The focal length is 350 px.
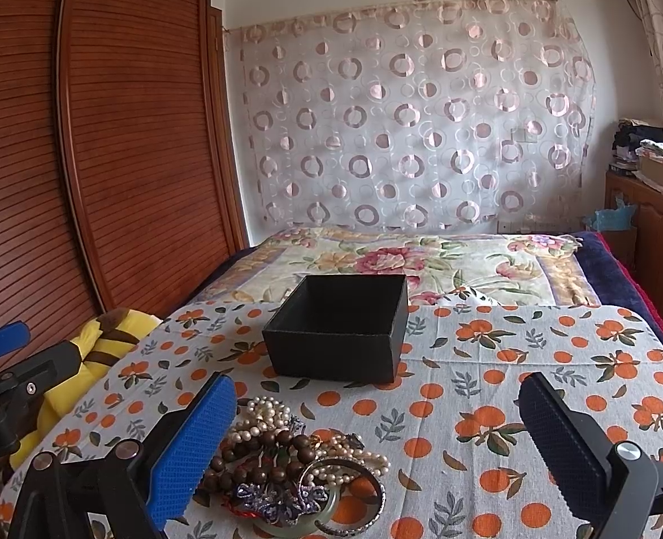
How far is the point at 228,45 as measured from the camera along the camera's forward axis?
2059mm

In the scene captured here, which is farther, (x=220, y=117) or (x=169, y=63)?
(x=220, y=117)

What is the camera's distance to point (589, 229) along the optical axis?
1483 millimetres

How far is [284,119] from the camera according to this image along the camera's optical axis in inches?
85.78

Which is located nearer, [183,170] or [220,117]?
[183,170]

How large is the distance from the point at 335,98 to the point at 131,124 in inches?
56.30

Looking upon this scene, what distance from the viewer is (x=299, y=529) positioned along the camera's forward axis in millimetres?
189

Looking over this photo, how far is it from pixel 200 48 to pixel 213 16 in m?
1.132

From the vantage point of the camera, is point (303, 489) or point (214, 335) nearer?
point (303, 489)

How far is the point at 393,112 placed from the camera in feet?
6.439

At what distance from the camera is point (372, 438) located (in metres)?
0.259

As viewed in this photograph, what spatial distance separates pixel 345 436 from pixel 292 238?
134.0 centimetres

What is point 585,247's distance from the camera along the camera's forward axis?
110.9cm

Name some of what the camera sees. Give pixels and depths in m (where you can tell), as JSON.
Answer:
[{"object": "black box", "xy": [342, 334]}, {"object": "metal bangle", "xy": [362, 509]}, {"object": "green bangle", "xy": [300, 524]}, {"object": "floral quilt", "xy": [436, 261], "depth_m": 1.220}]

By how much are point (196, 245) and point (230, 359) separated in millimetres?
1007

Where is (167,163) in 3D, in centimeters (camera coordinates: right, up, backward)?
(-59.8, 37.7, -111.1)

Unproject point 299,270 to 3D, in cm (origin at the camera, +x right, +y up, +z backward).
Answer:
(-11.7, -0.2, -128.5)

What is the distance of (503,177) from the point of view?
1.905 m
